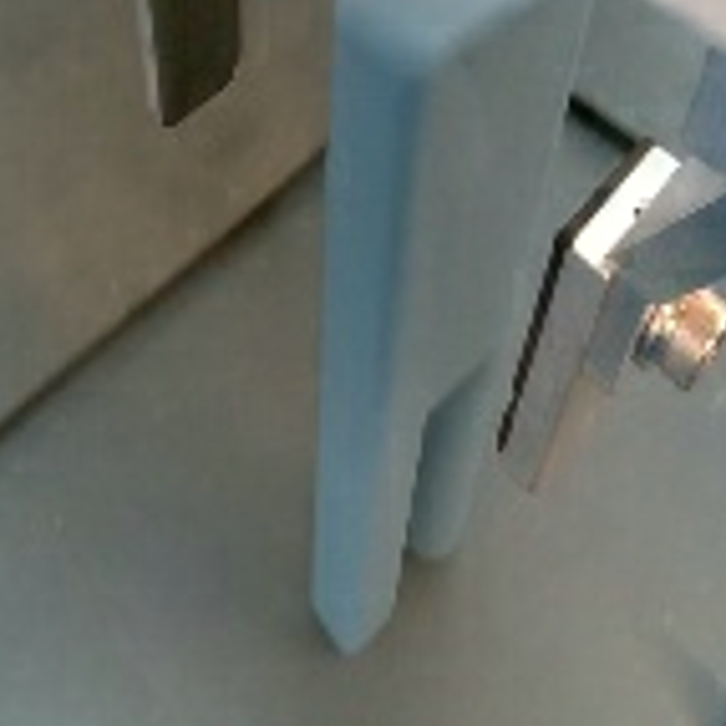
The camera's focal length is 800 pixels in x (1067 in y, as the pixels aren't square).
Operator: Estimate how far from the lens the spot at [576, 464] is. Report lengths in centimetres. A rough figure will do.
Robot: approximately 27 cm
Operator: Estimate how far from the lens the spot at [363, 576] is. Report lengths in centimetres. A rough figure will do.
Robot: approximately 20 cm
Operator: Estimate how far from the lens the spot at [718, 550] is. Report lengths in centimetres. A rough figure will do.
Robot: approximately 26 cm
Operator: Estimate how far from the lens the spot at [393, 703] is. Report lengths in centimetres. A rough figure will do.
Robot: approximately 22 cm
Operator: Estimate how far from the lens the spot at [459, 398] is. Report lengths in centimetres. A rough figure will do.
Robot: approximately 20 cm
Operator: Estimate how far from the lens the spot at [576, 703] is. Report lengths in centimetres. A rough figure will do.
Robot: approximately 23 cm
